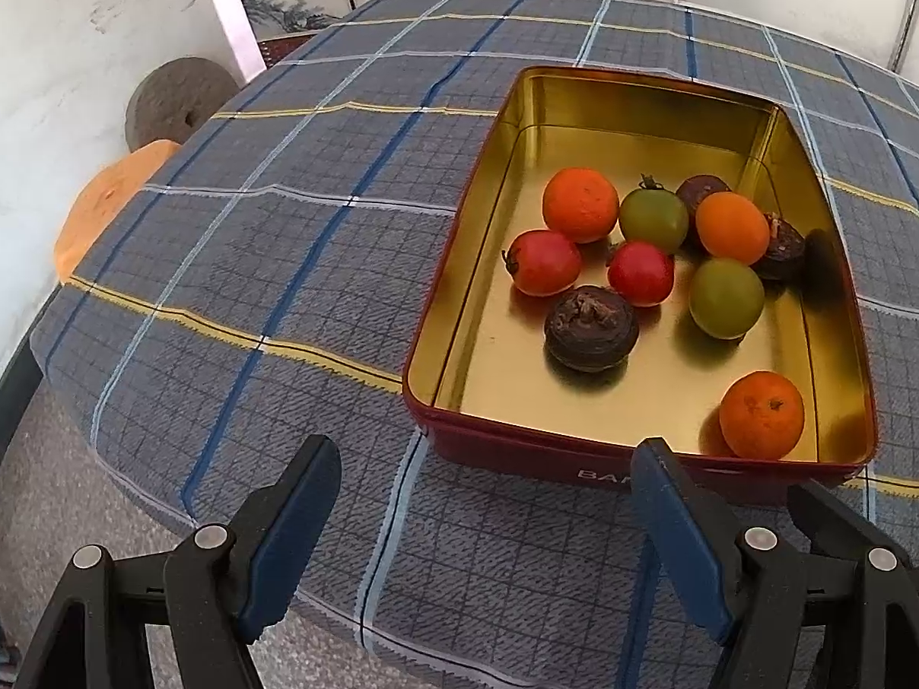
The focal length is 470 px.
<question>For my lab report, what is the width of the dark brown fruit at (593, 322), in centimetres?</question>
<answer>3.9 centimetres</answer>
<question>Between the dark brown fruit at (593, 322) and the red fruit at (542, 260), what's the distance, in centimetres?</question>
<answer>3.8 centimetres</answer>
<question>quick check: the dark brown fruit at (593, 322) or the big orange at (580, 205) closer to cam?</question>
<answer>the dark brown fruit</answer>
